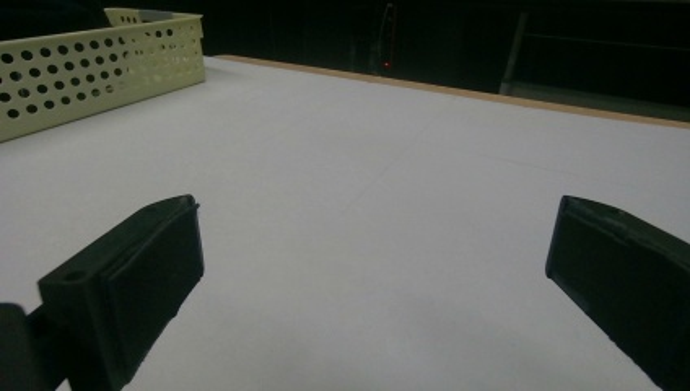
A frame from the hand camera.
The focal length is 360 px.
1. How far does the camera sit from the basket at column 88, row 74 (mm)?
368 millimetres.
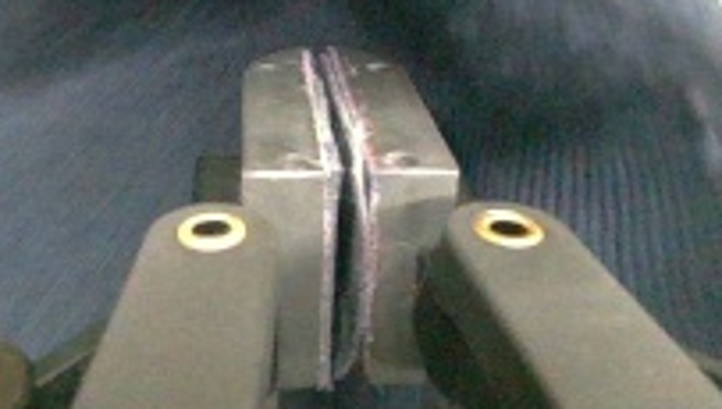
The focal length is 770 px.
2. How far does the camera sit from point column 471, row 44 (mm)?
129 millimetres.
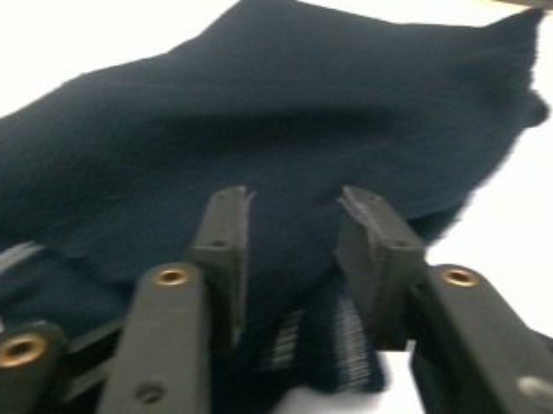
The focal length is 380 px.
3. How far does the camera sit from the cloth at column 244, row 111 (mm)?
209 millimetres.
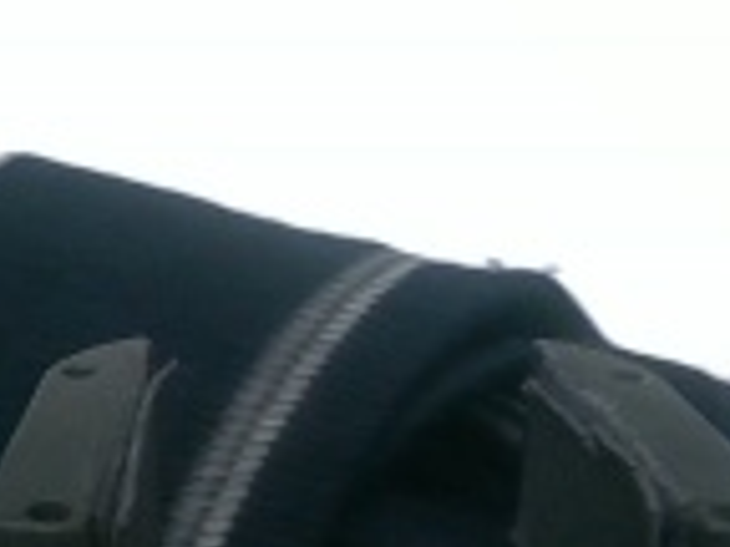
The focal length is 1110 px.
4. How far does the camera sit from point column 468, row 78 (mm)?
303 millimetres.
